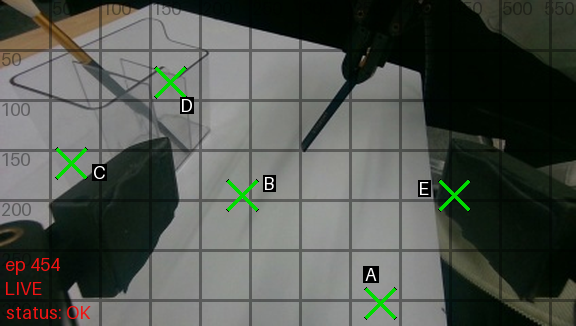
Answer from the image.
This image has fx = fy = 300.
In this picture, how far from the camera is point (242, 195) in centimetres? About 26.2 cm.
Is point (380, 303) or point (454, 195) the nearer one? Point (454, 195).
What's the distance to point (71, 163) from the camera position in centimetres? About 20.5 cm.
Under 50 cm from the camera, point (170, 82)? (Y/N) Y.
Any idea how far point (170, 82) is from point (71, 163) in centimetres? About 8.9 cm.
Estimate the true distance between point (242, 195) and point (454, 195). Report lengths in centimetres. About 19.9 cm.
